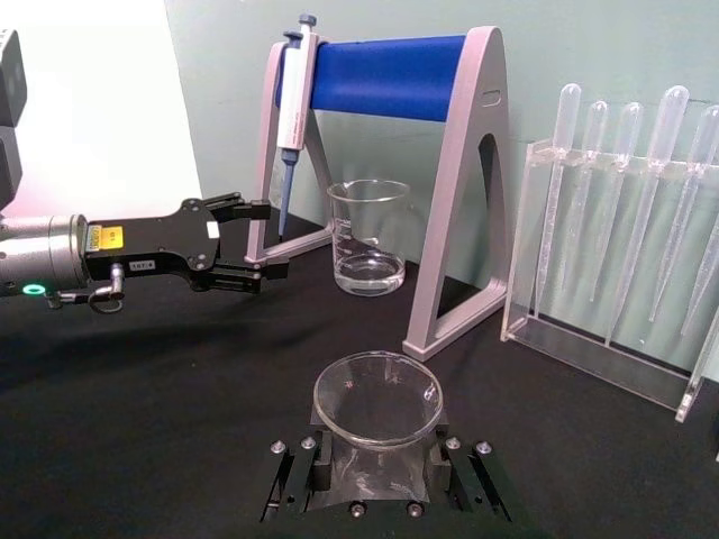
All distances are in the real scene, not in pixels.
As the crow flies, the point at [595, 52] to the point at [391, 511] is 16 in.
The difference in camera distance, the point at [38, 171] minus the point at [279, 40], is 8 in.
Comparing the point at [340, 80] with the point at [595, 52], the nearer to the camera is the point at [595, 52].
